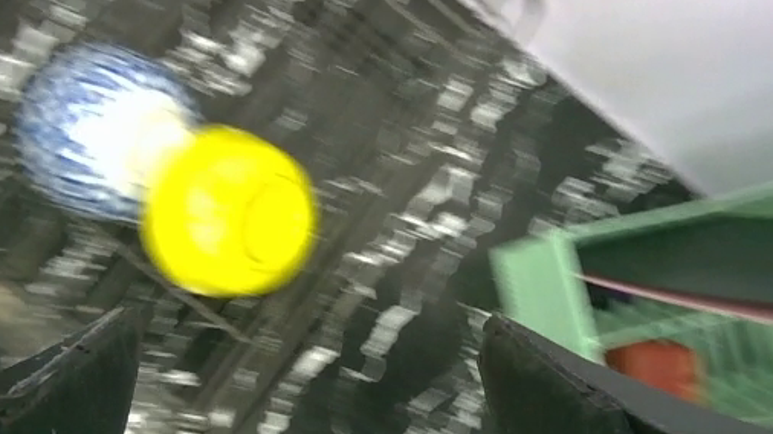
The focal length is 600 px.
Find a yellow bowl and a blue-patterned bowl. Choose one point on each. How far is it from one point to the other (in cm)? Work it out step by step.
Yellow bowl: at (229, 220), depth ≈ 35.3 cm
Blue-patterned bowl: at (103, 113), depth ≈ 35.2 cm
Gap in the image plane ≈ 9.8 cm
Depth gap = 35.3 − 35.2 = 0.1 cm
Distance = √(gap in the image plane² + depth gap²) = √(9.8² + 0.1²) = 9.8 cm
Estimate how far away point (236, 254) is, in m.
0.357
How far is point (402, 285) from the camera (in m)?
0.487
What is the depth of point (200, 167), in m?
0.359
